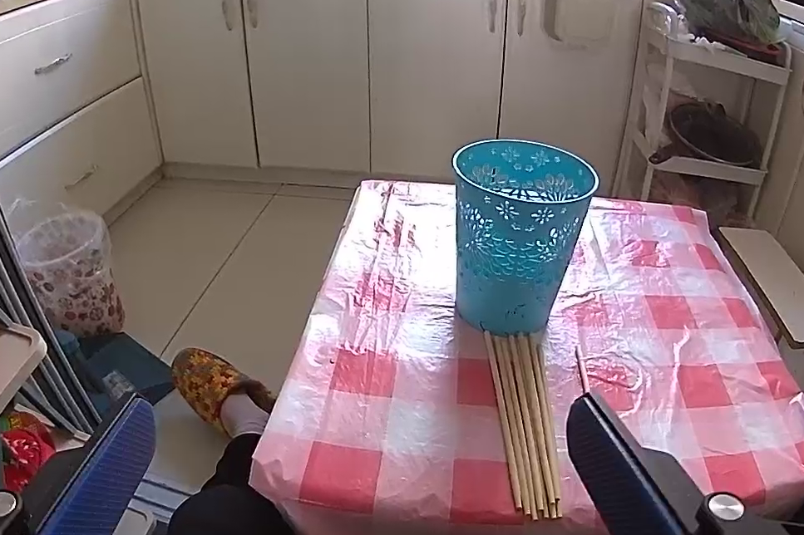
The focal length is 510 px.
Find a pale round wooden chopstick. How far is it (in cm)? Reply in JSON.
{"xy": [511, 458], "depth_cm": 36.3}
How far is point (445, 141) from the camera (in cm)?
145.2
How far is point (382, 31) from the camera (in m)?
1.301
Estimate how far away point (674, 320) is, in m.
0.484
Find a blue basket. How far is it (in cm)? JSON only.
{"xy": [525, 218], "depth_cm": 39.7}
